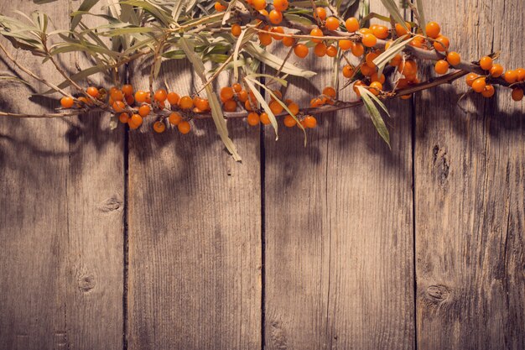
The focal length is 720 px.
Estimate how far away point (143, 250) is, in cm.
46.6
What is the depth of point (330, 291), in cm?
45.9
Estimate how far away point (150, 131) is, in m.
0.465
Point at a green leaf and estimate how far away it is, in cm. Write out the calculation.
Pixel: (210, 98)
Edges: (183, 37), (238, 161)
Span in pixels = √((238 - 183)² + (161 - 37)²) = 136 px
Physical span ≈ 8.1 cm
Depth = focal length · physical span / span in pixels = 720 · 8.1 / 136 = 42.9 cm
